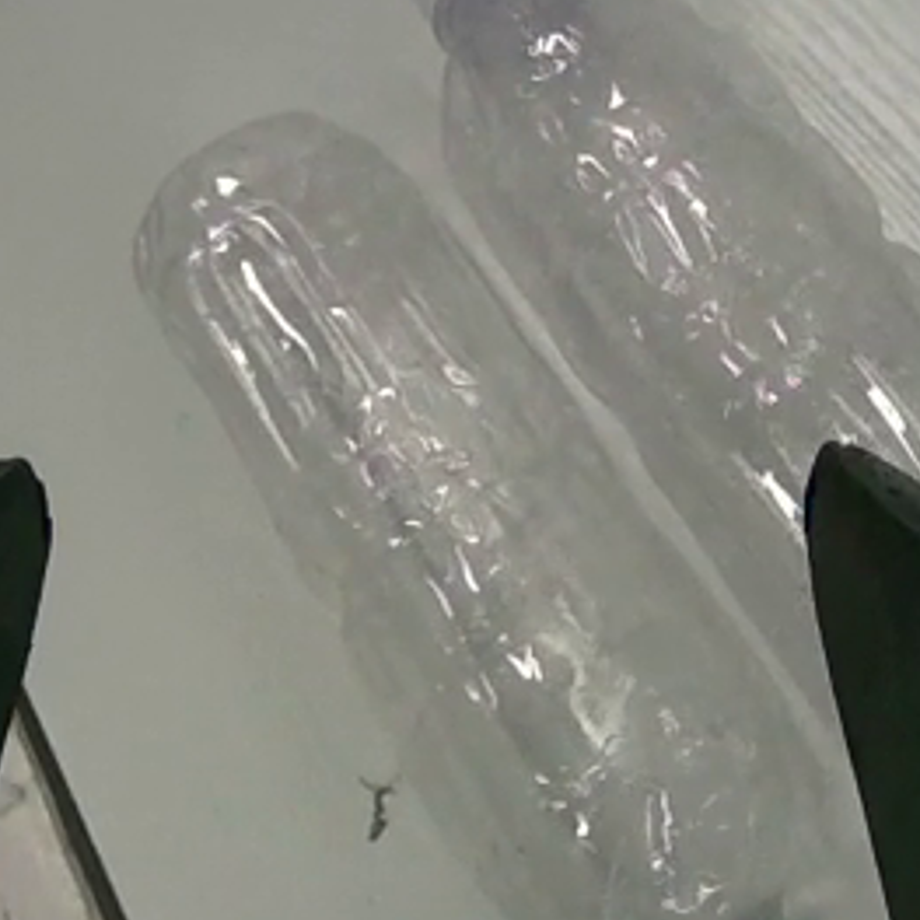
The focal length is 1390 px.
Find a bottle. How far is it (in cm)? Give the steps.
Position in the image: (599, 739)
Opposite edges: (399, 749), (678, 556)
Size in the image = sqrt((678 - 399)^2 + (749 - 556)^2) = 339 px
True size: about 6.7 cm
Distance = focal length * true size / size in the image = 1390 * 6.7 / 339 = 27.5 cm
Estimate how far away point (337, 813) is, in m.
0.305
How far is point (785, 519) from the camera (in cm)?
26.1
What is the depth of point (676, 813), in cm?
24.3
